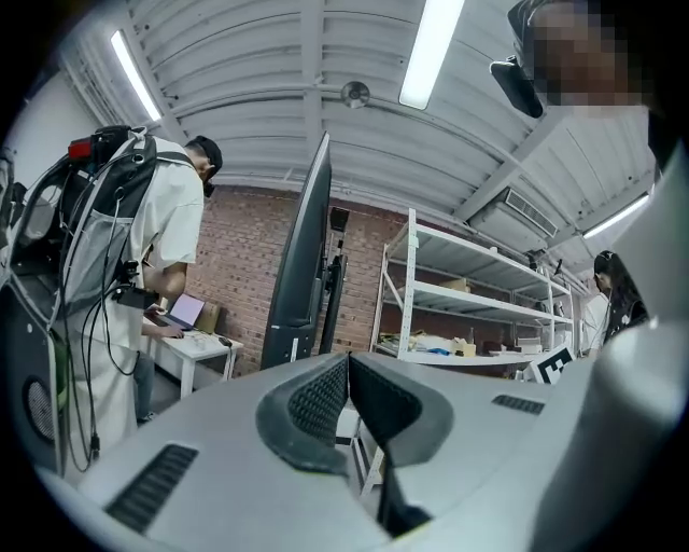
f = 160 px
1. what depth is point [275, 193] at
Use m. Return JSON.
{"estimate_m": 1.82}
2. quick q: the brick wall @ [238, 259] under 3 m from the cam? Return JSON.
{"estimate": true}
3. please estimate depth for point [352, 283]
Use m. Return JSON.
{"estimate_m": 1.58}
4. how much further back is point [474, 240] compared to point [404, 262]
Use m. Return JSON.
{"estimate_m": 0.28}
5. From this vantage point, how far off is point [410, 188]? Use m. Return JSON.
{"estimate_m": 1.89}
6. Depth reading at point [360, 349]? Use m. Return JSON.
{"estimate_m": 1.41}
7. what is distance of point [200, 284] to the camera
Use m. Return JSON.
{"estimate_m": 1.42}
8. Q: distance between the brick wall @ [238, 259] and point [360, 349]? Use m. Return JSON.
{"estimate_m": 1.54}
